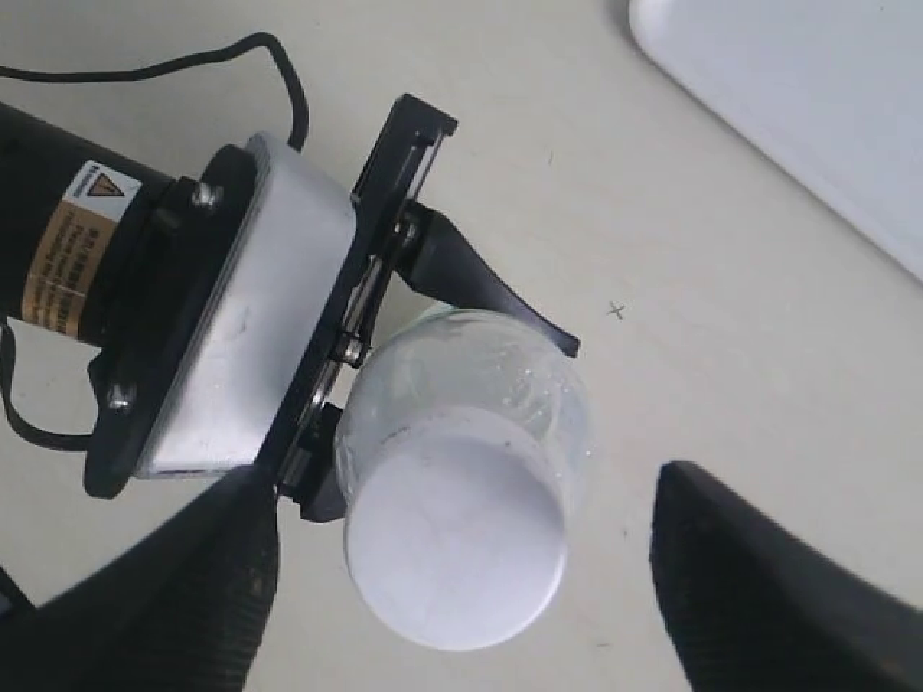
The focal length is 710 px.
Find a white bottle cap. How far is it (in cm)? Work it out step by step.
Pixel: (456, 537)
Edges: (414, 421), (493, 645)
Size in pixels = sqrt((493 - 414)^2 + (645 - 421)^2) = 238 px
Actual size: about 4.1 cm
Distance = focal length * actual size / size in pixels = 710 * 4.1 / 238 = 12.2 cm
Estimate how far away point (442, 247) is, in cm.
22.0
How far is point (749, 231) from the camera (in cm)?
34.7
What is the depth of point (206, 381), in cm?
14.5
